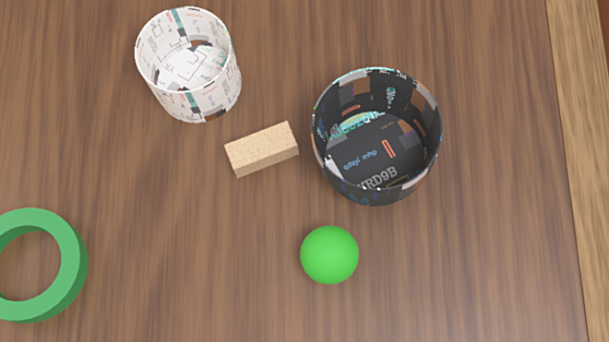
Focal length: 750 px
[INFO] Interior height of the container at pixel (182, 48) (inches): 3.1
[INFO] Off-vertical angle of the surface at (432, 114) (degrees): 2
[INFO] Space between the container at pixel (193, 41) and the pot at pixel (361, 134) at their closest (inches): 3.9
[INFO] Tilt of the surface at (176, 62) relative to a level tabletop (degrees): 0
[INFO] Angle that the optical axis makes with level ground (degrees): 71
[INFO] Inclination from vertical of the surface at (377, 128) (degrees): 90
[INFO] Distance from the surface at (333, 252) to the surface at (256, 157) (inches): 5.3
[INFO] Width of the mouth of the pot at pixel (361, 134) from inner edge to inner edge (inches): 4.8
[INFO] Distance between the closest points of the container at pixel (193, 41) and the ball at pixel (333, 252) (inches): 6.6
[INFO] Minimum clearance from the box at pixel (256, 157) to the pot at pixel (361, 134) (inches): 0.8
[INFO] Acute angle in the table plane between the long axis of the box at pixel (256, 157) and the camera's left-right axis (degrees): 22
